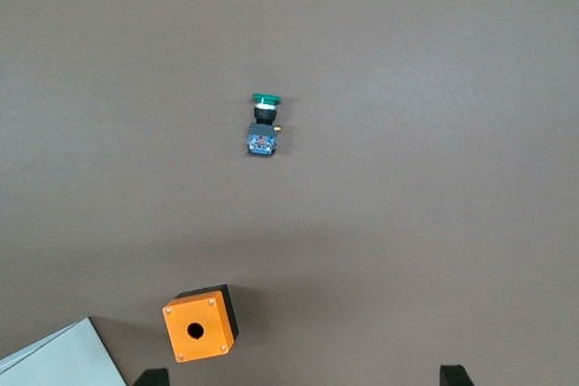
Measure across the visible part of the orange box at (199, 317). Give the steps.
Physical size ≈ 8.9 cm
Edge pixels: (193, 291), (209, 357)
Size in pixels = √((209 - 193)² + (357 - 291)²) = 68 px
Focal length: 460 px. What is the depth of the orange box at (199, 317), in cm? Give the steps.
Distance from the camera = focal length · physical size / size in pixels = 460 · 8.9 / 68 = 60.2 cm
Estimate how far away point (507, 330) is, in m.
0.652
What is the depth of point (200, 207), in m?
0.640
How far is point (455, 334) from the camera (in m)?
0.654
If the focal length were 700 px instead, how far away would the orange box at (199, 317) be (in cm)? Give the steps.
Distance from the camera = focal length · physical size / size in pixels = 700 · 8.9 / 68 = 91.6 cm
